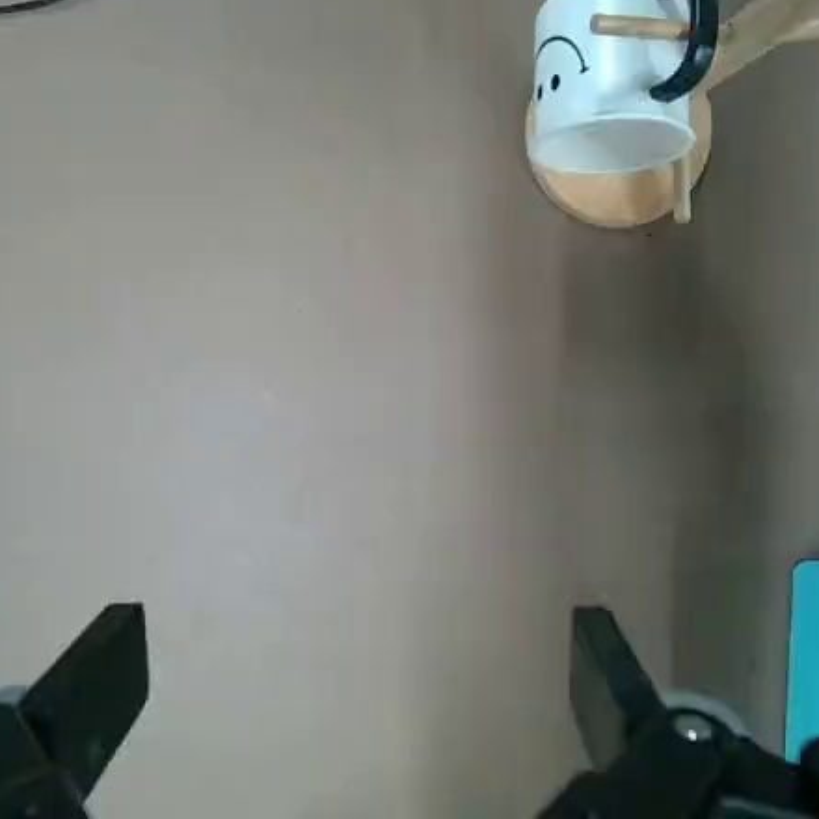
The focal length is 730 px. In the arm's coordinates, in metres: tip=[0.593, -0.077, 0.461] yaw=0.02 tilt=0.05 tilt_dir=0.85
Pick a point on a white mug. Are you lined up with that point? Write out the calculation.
White mug: pixel (605, 80)
Spot straight below the gripper: (382, 394)
Gap right in the picture ≈ 0.122 m
Gap up in the picture ≈ 0.189 m
Picture right, in the arm's axes = (cos(yaw), sin(yaw)) = (cos(0.02), sin(0.02)) = (1.000, 0.020)
Picture up, in the arm's axes = (-sin(yaw), cos(yaw)) = (-0.020, 1.000)
Move = gap right × picture right + gap up × picture up = 0.122 × (1.000, 0.020) + 0.189 × (-0.020, 1.000) = (0.118, 0.191) m
Target = tip + move = (0.593, -0.077) + (0.118, 0.191) = (0.711, 0.114) m
Length of the move = √(0.118² + 0.191²) = 0.225 m
Lined up (within 0.02 m)? 0.225 ≥ 0.02, so no
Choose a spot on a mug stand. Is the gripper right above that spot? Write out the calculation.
Mug stand: pixel (771, 30)
Spot straight below the gripper: (382, 394)
Gap right in the picture ≈ 0.188 m
Gap up in the picture ≈ 0.198 m
Picture right, in the arm's axes = (cos(yaw), sin(yaw)) = (cos(0.02), sin(0.02)) = (1.000, 0.020)
Picture up, in the arm's axes = (-sin(yaw), cos(yaw)) = (-0.020, 1.000)
Move = gap right × picture right + gap up × picture up = 0.188 × (1.000, 0.020) + 0.198 × (-0.020, 1.000) = (0.184, 0.202) m
Target = tip + move = (0.593, -0.077) + (0.184, 0.202) = (0.777, 0.125) m
Length of the move = √(0.184² + 0.202²) = 0.273 m
Lined up (within 0.02 m)? 0.273 ≥ 0.02, so no
